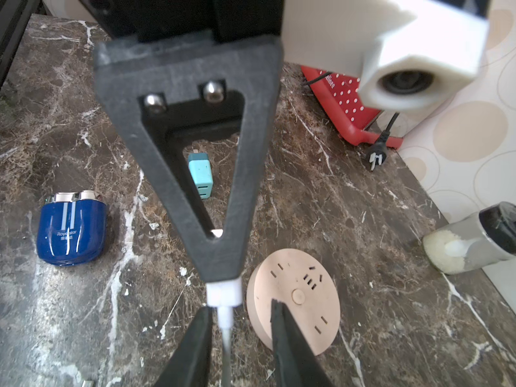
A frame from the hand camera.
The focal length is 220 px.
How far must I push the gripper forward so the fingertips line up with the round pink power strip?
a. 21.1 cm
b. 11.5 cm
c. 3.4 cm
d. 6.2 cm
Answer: b. 11.5 cm
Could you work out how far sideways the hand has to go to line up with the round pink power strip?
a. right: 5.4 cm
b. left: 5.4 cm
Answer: a. right: 5.4 cm
